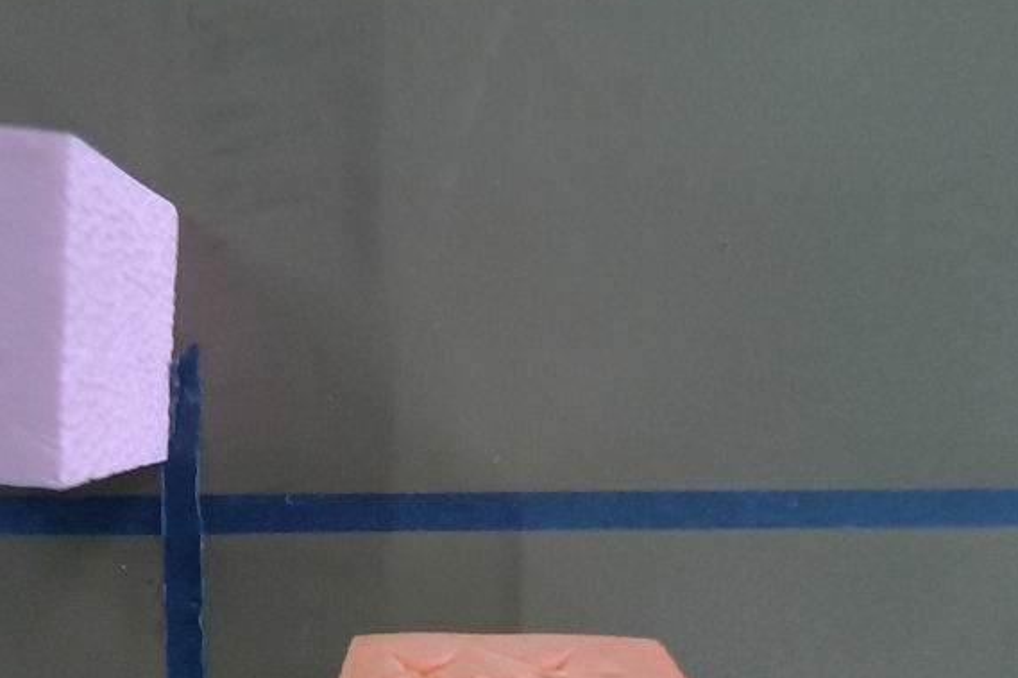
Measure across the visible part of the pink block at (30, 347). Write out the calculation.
Actual size ≈ 6.1 cm
Edges: (30, 129), (30, 485)
Size in the image = 485 − 129 = 356 px
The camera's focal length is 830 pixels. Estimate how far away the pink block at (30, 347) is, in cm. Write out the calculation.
Depth = focal length × actual size ÷ size in the image = 830 × 6.1 ÷ 356 = 14.2 cm
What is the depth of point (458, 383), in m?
0.20
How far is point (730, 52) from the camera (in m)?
0.20
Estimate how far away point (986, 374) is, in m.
0.21
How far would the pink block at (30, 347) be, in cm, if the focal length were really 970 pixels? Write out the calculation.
Depth = focal length × actual size ÷ size in the image = 970 × 6.1 ÷ 356 = 16.6 cm
